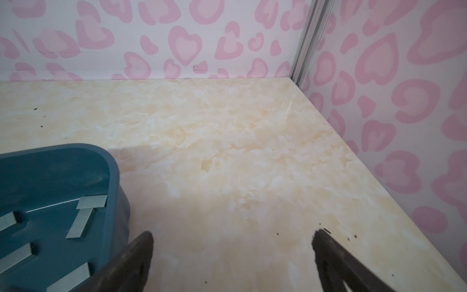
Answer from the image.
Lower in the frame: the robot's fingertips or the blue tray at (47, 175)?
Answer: the robot's fingertips
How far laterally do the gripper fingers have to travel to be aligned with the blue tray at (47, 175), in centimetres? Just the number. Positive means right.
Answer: -17.3
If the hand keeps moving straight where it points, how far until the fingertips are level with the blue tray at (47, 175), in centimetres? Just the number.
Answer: 6.6
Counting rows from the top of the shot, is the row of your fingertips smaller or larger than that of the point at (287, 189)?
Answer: larger
